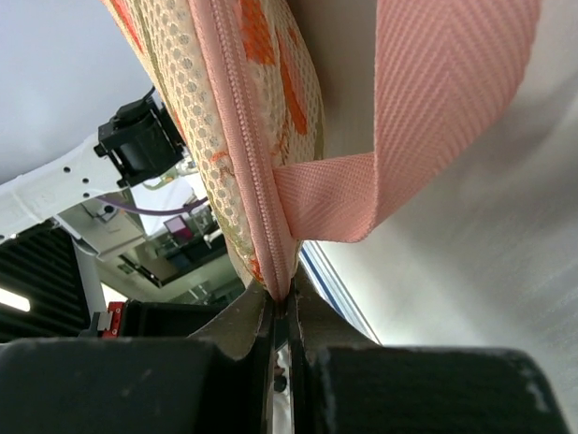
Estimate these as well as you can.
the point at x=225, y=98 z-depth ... 3.3 inches
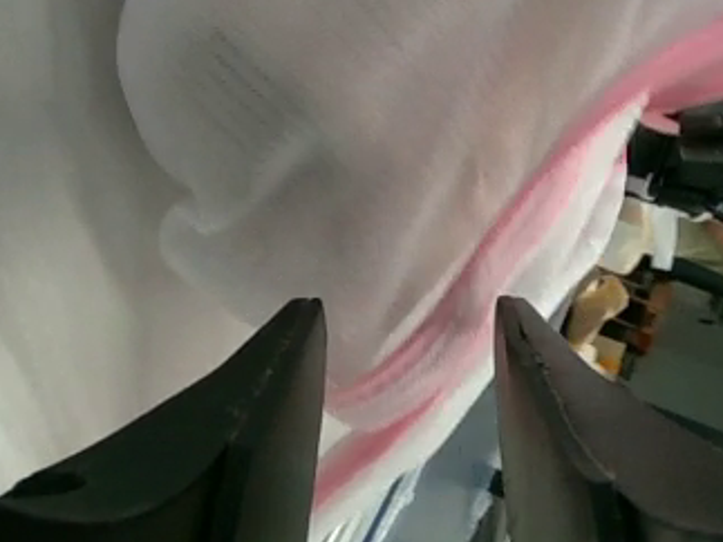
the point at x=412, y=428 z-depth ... 7.1 inches
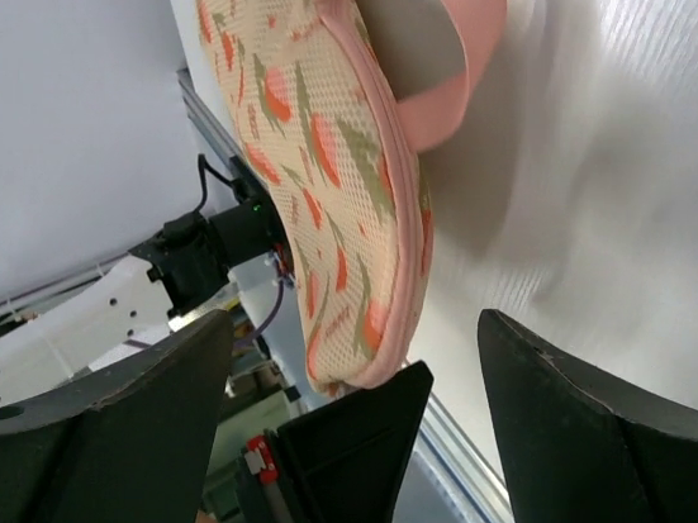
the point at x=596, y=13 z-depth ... 5.4 inches
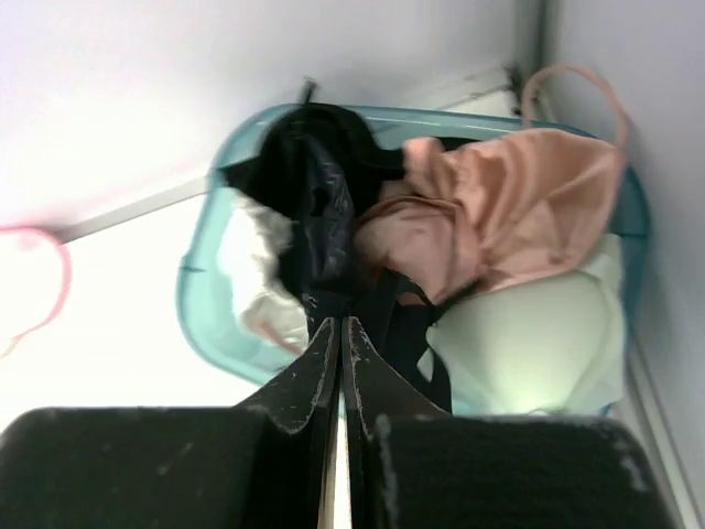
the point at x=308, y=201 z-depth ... 15.3 inches
